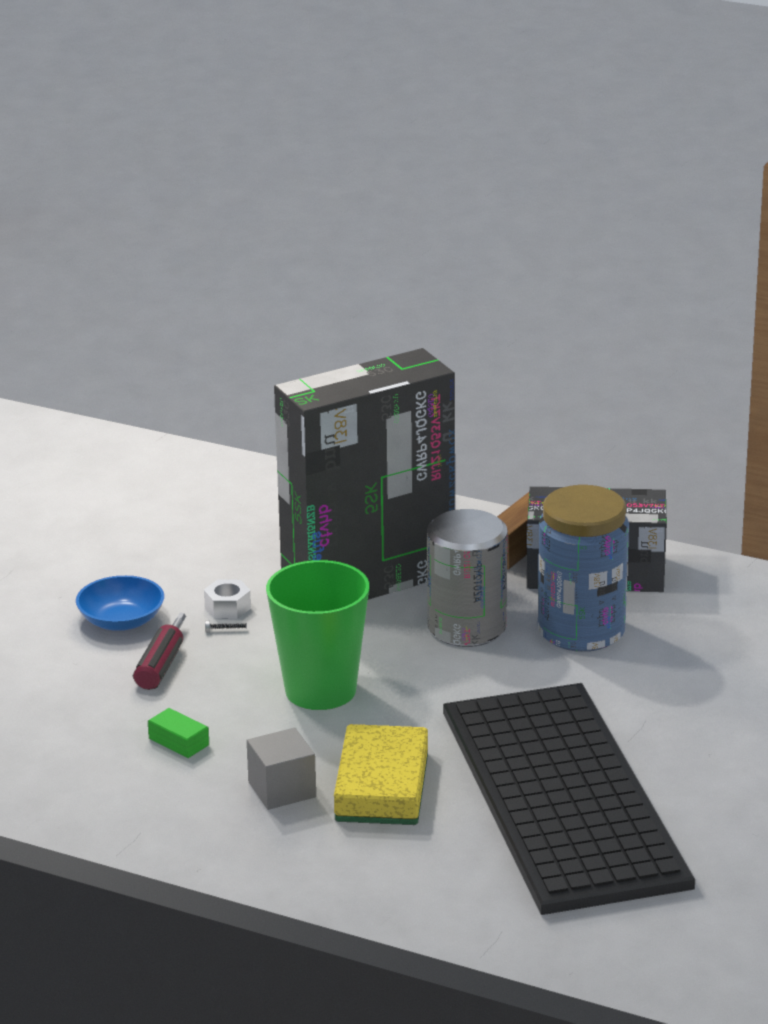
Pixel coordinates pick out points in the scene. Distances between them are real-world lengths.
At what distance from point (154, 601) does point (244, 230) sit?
322.2cm

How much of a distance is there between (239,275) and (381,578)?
9.841 feet

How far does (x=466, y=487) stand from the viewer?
4.77 m

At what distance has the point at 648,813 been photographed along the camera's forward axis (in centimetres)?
228.8

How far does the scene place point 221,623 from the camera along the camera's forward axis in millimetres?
2576

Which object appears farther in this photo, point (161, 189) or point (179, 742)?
point (161, 189)

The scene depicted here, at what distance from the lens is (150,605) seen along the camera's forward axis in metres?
2.61

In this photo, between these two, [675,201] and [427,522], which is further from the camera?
[675,201]

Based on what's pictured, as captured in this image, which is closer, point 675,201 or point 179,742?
point 179,742

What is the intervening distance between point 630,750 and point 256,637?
15.21 inches

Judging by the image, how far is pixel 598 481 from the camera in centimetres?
478.4

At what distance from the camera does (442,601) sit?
2.53 metres

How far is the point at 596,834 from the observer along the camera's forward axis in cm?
226.4

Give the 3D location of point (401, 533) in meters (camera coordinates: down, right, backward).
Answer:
(0.020, 0.017, -2.609)

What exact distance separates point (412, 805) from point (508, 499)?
2.46 meters

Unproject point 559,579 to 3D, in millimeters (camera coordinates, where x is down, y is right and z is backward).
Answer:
(61, 160, -2504)

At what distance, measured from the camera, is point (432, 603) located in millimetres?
2545

